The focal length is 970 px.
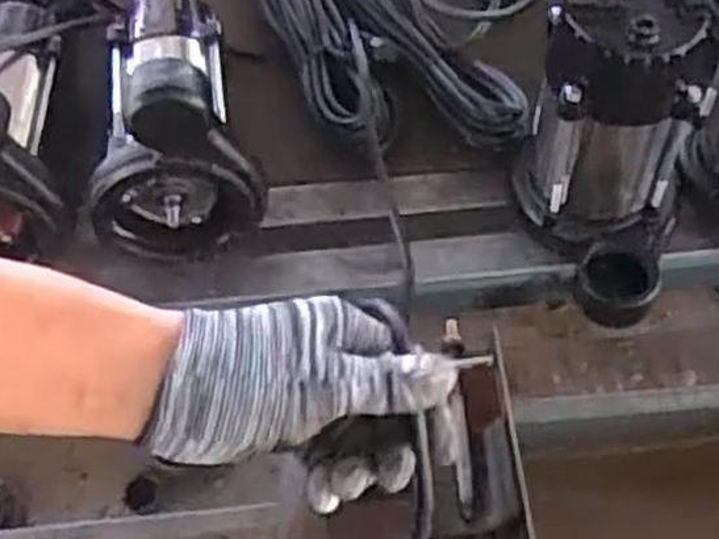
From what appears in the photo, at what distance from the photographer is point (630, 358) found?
0.668m

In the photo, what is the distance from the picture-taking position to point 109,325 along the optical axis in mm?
433

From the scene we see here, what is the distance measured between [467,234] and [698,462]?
24.8 centimetres

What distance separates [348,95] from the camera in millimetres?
762

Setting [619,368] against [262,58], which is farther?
[262,58]

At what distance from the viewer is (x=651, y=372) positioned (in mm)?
663

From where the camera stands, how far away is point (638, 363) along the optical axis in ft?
2.187

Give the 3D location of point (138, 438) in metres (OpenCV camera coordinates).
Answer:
(-0.098, 0.073, 0.447)

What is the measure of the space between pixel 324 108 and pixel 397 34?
99mm

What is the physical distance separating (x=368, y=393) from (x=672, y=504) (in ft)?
1.316

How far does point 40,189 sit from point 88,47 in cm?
17.1

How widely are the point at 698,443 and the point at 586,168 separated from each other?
220 millimetres

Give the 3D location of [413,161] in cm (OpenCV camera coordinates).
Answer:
(4.3, -8.7, 76.3)

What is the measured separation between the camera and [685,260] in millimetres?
706

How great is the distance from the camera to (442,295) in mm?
717

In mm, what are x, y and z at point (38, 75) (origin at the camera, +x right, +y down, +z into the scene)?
(-236, -144, 704)

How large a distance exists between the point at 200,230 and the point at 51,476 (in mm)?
816

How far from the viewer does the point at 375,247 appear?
717 millimetres

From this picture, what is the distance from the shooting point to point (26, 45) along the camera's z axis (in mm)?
709
